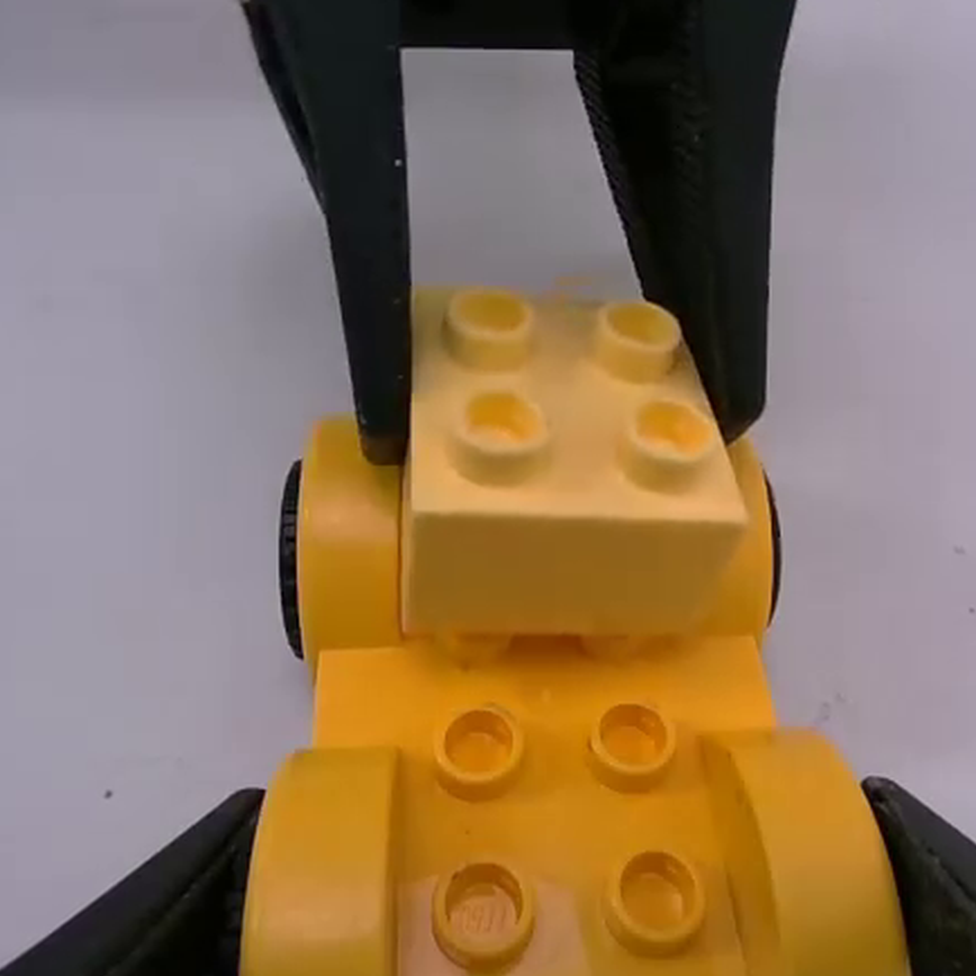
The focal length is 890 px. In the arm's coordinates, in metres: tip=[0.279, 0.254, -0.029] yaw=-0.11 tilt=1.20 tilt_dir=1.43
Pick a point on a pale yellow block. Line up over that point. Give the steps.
Pale yellow block: pixel (567, 491)
Where the gripper would land: (564, 835)
Gap right in the image ≈ -0.001 m
Gap up in the image ≈ 0.020 m
Image right, in the arm's axes = (cos(yaw), sin(yaw)) = (cos(-0.11), sin(-0.11)) = (0.994, -0.110)
Image up, in the arm's axes = (-sin(yaw), cos(yaw)) = (0.110, 0.994)
Move = gap right × image right + gap up × image up = -0.001 × (0.994, -0.110) + 0.020 × (0.110, 0.994) = (0.001, 0.020) m
Goal = tip + move = (0.279, 0.254) + (0.001, 0.020) = (0.280, 0.274) m
Length of the move = √(0.001² + 0.020²) = 0.02002 m
Lined up already (within 0.02 m)? 0.02002 ≥ 0.02, so no
